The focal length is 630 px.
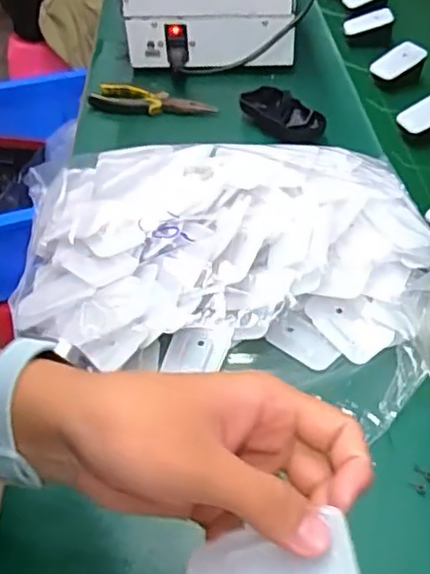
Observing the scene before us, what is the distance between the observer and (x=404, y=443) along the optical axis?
0.429m

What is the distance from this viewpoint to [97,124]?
0.766 m

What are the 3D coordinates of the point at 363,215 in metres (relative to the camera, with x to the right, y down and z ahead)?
(0.124, -0.059, 0.517)

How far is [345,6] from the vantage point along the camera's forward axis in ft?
3.269

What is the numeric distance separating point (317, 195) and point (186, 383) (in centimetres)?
29.8

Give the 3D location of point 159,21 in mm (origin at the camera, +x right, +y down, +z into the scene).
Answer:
(-69, -330, 797)

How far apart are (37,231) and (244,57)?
39.1cm

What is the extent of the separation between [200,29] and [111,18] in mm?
156

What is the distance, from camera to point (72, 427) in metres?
0.264

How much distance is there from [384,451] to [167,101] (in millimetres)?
508

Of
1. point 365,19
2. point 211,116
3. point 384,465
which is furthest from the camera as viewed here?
point 365,19

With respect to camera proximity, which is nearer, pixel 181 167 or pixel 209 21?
pixel 181 167

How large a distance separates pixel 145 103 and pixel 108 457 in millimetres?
592

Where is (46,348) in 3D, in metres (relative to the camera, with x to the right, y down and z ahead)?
(-0.082, 0.030, 0.315)

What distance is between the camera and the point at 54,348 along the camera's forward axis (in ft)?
1.031

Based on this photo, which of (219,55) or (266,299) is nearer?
(266,299)

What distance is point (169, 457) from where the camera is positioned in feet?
0.800

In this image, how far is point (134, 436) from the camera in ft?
0.823

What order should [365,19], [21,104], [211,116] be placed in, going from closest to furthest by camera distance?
[211,116]
[365,19]
[21,104]

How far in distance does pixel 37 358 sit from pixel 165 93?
1.753 feet

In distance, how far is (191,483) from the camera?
243 mm

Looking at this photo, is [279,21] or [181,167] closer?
[181,167]

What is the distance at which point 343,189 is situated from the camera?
52.4 centimetres
